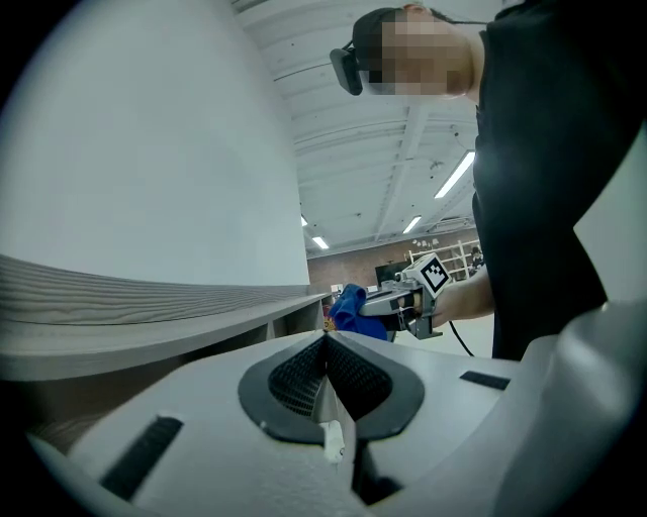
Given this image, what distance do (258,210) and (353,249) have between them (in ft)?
12.714

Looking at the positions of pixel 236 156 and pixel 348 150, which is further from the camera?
pixel 348 150

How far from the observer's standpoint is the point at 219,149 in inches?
11.60

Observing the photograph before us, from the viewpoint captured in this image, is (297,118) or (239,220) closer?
(239,220)

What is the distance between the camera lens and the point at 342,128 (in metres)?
1.468

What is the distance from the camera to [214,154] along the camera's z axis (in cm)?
28.0

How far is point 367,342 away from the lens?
0.288 feet

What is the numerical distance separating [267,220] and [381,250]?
4.023m

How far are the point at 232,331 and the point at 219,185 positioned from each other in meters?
0.345

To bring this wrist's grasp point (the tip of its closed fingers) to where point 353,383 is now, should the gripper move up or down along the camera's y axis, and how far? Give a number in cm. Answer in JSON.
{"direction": "down", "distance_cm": 2.1}

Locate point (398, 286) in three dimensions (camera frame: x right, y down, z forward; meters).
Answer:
(0.159, 0.058, 0.308)

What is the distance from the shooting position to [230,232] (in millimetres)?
335

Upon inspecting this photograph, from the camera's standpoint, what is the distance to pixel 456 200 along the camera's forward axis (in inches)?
108.04

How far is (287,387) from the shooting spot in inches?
2.63

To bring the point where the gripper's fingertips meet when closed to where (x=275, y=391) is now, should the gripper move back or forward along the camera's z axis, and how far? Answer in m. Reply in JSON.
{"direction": "back", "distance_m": 0.052}

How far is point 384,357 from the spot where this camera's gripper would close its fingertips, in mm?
46

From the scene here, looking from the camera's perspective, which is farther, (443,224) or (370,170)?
(443,224)

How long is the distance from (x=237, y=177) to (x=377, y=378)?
0.506 meters

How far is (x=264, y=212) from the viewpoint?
1.653ft

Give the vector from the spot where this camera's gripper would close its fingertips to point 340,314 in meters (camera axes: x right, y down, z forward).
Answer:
(0.018, 0.042, 0.143)

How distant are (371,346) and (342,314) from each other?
6.89 inches

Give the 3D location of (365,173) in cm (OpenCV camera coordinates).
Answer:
(65.2, -140.0, 222.9)

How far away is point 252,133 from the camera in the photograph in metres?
0.443

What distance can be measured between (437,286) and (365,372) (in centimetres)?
26.3

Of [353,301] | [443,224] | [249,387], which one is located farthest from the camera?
[443,224]

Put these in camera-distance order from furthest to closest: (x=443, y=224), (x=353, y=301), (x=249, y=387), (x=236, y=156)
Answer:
(x=443, y=224) > (x=236, y=156) > (x=353, y=301) > (x=249, y=387)

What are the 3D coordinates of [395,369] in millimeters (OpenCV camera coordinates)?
(34, 54, 61)
